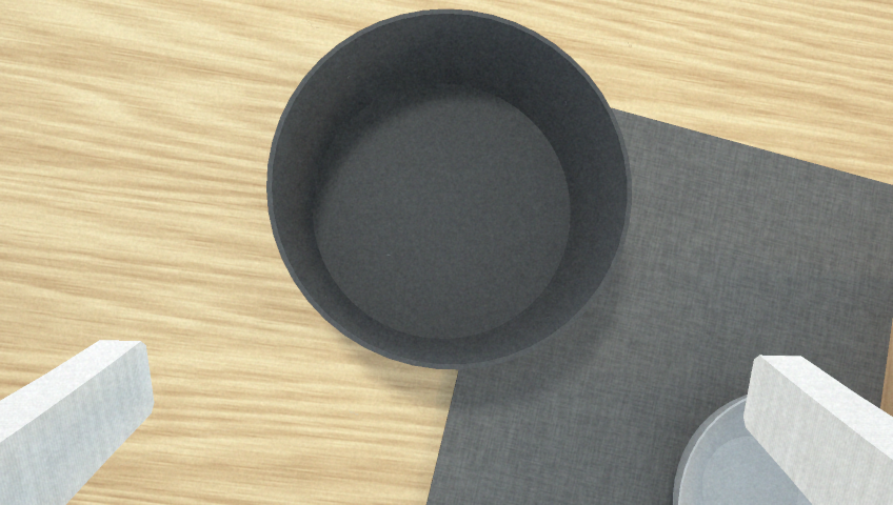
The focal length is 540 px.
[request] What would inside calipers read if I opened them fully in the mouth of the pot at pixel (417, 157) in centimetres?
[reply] 15.3
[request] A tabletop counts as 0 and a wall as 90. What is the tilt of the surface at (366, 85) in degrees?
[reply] 83
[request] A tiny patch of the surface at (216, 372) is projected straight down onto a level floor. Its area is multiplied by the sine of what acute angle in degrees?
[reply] 90
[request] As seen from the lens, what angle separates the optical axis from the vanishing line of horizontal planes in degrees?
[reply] 83
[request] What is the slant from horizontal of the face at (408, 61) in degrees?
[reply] 83
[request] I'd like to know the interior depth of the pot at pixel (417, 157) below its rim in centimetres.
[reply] 6.1
